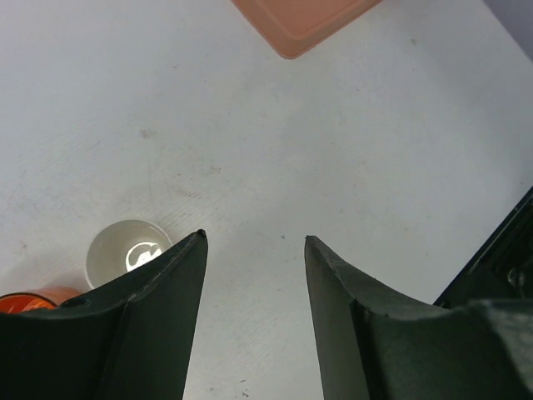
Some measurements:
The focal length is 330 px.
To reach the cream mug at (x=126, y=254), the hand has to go left.
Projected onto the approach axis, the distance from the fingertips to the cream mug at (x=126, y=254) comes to 107 mm.
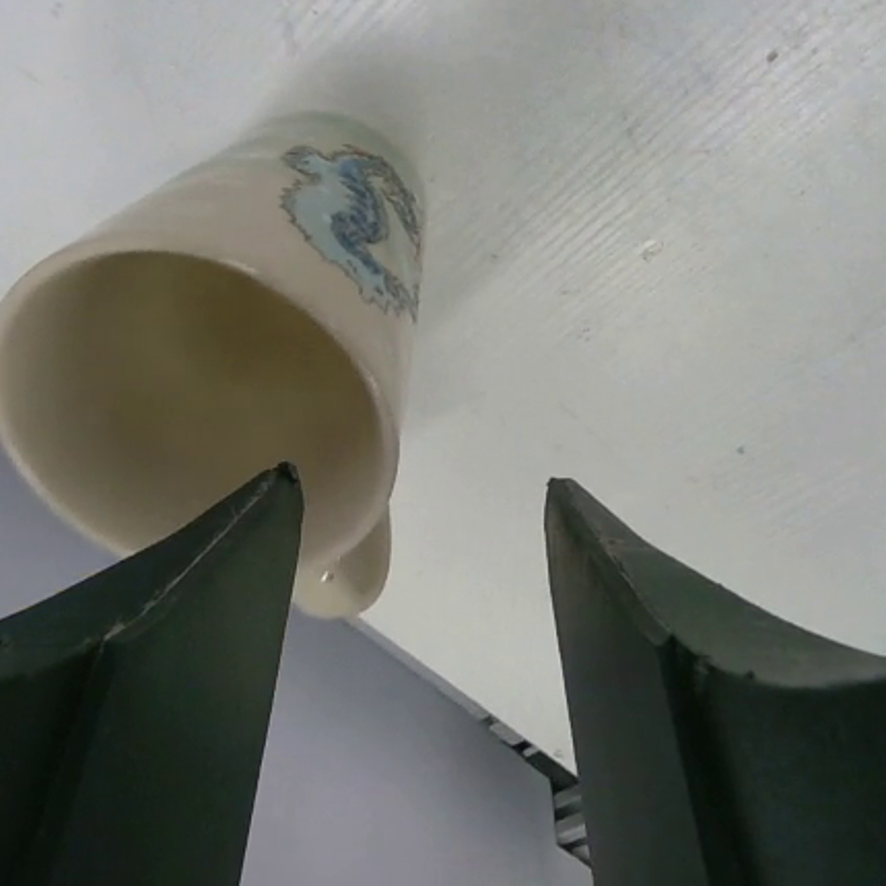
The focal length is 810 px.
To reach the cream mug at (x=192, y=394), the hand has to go left.
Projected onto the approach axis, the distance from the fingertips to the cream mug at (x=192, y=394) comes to 64 mm.
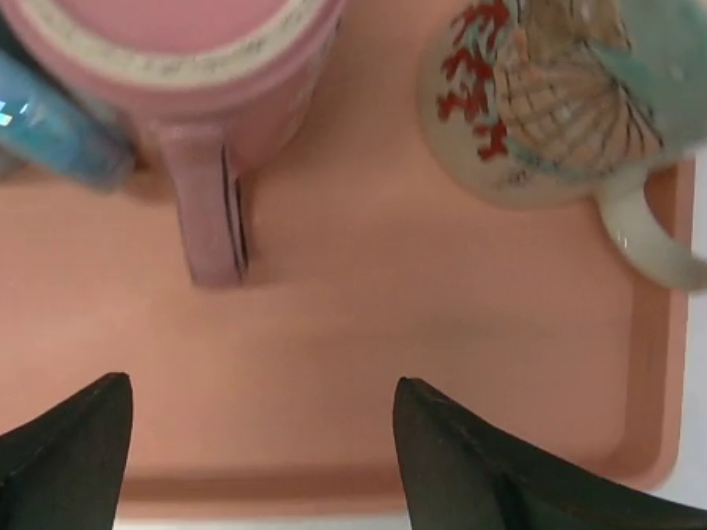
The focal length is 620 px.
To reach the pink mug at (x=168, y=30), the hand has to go left.
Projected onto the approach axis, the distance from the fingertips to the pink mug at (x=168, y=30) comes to 47 mm.
